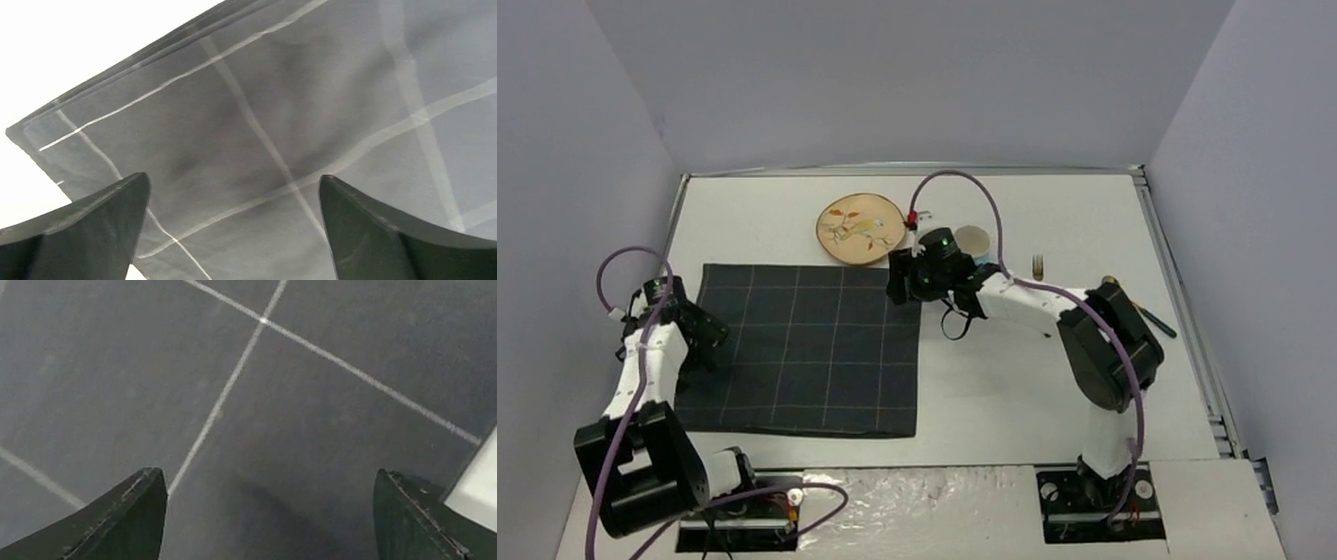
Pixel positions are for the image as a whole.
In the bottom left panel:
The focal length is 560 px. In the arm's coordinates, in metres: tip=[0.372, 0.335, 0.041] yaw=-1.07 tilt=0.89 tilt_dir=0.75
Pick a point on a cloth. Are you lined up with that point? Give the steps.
Cloth: at (102, 320)
Where the gripper would land if it went straight down: (292, 469)
Error right in the image: about -0.066 m
Error up in the image: about 0.050 m
Image right, in the arm's axes = (cos(yaw), sin(yaw)) = (cos(-1.07), sin(-1.07)) = (0.480, -0.877)
Image up, in the arm's axes = (-sin(yaw), cos(yaw)) = (0.877, 0.480)
Move = error right * image right + error up * image up = -0.066 * (0.480, -0.877) + 0.050 * (0.877, 0.480) = (0.012, 0.082) m
New position = tip + move = (0.372, 0.335) + (0.012, 0.082) = (0.384, 0.417) m
Distance to move = sqrt(0.012^2 + 0.082^2) = 0.083 m
Lined up (within 0.02 m)? 0.083 >= 0.02, so no
